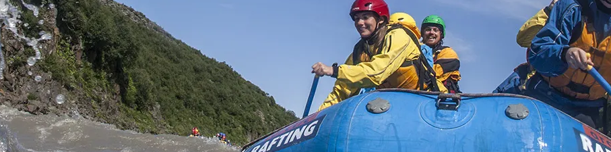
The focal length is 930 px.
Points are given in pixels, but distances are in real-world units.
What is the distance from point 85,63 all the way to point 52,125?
10694mm

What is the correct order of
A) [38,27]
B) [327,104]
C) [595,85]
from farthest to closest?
[38,27]
[327,104]
[595,85]

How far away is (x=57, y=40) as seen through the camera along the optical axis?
1009 inches

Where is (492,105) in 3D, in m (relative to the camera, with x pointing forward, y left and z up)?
(3.87, -0.79, -0.12)

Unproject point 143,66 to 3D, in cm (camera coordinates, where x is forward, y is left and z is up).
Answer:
(3294, 577, 33)

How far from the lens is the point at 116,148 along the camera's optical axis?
12373 millimetres

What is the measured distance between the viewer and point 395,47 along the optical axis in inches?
231

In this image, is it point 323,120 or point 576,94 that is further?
point 576,94

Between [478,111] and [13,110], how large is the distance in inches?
719

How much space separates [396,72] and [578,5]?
1493 mm

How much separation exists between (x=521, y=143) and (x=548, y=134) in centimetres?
14

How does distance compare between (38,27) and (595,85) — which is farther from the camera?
(38,27)

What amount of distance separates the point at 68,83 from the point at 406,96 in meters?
21.6

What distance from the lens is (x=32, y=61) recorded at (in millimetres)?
6209

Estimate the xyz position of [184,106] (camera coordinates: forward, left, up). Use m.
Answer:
(35.12, 4.60, -1.15)

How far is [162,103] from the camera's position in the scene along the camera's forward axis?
32.5 metres

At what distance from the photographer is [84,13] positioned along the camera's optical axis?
90.2 feet

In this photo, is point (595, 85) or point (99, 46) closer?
point (595, 85)

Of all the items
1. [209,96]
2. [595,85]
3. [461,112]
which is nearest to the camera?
[461,112]

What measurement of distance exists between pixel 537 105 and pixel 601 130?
1748 millimetres

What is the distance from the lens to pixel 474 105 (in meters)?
3.87

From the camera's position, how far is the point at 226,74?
48524 millimetres

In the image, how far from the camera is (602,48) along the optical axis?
5.23 m
